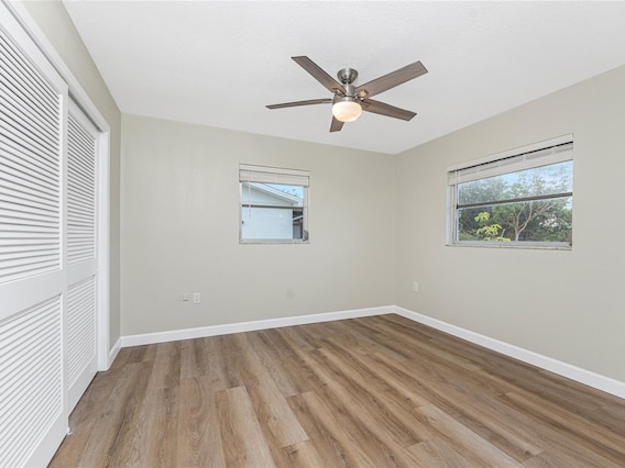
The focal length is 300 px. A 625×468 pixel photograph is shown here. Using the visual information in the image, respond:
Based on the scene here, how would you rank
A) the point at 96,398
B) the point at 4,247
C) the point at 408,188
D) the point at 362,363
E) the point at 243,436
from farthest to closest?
1. the point at 408,188
2. the point at 362,363
3. the point at 96,398
4. the point at 243,436
5. the point at 4,247

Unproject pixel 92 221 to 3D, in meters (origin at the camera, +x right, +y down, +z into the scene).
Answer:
(-1.78, -0.10, 2.54)

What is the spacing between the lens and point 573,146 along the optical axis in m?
2.41

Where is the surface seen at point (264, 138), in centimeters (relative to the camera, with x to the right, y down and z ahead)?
(-59, -119, 380)

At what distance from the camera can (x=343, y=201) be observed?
4262mm

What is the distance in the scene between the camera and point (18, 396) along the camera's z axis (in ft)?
4.32

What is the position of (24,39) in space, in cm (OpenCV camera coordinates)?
(-123, -84, 135)

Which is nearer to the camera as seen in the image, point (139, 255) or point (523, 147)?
point (523, 147)

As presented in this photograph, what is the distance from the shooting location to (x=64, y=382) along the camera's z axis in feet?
5.78

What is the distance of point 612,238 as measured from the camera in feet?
7.16

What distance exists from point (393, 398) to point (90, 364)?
2.32 metres

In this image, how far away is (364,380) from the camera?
2.41 metres

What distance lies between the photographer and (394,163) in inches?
180

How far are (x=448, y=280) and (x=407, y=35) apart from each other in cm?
272

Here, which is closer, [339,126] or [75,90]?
[75,90]

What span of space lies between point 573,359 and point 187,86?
394cm

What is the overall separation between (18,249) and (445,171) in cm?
379

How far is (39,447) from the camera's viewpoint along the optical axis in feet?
4.84

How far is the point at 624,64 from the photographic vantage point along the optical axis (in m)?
2.10

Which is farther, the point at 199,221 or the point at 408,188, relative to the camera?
the point at 408,188

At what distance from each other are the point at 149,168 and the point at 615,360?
4473mm

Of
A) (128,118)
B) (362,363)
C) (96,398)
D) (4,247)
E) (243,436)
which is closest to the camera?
(4,247)

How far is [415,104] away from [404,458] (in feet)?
9.13
